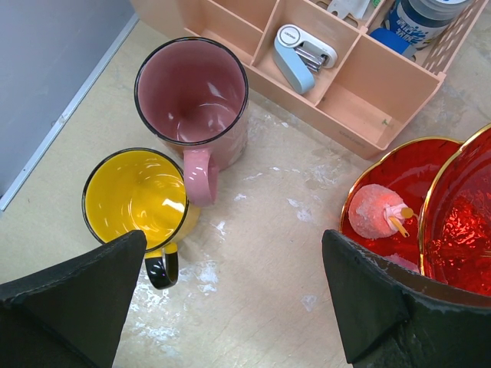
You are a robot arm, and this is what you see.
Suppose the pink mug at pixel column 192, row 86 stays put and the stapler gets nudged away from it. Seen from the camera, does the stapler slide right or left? right
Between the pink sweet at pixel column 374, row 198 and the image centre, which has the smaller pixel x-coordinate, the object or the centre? the centre
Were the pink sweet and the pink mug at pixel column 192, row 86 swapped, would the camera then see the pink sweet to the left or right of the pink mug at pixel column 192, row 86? left
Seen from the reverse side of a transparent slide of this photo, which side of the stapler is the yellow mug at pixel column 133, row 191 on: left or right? right
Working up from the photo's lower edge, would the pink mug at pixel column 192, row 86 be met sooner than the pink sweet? no
